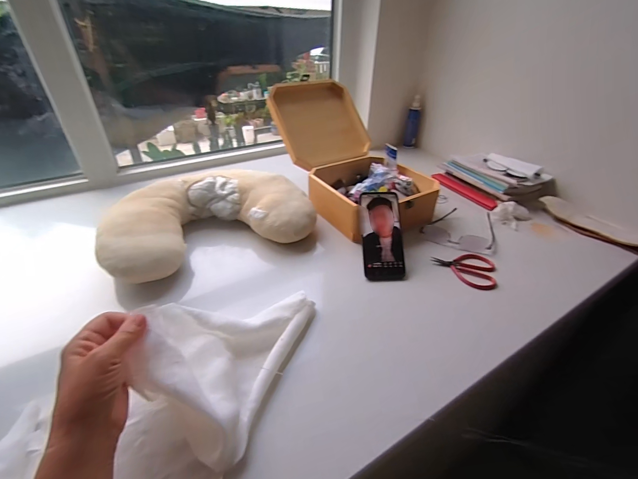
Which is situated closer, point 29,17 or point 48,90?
point 29,17

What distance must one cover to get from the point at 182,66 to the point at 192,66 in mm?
52

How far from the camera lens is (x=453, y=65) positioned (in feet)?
3.298

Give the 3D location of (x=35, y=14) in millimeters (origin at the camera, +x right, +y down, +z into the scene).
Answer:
(-582, -460, 633)

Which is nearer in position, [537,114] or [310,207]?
[310,207]

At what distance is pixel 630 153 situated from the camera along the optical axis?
693mm

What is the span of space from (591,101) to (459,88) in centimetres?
37.0

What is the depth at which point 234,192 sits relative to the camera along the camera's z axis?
0.671m

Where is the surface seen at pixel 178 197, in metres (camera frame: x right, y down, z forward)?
(-0.300, -0.089, 0.659)

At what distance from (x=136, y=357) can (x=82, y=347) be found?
0.170 ft

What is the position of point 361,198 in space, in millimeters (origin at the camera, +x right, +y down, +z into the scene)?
(82, -77, 589)

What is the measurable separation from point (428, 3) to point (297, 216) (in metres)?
0.901

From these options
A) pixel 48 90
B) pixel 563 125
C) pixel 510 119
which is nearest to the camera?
pixel 48 90

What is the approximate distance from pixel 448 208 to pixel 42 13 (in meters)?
0.970

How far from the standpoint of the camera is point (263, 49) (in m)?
1.706

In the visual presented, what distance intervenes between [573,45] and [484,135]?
0.287 m

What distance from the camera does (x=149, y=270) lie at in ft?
1.668

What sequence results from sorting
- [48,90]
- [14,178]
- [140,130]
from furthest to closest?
[14,178], [140,130], [48,90]

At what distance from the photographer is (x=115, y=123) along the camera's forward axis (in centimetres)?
110.8

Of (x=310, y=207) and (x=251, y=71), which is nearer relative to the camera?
(x=310, y=207)

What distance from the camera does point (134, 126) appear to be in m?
1.165

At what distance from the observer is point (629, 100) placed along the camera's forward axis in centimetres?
68.6

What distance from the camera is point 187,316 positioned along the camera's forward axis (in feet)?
1.332
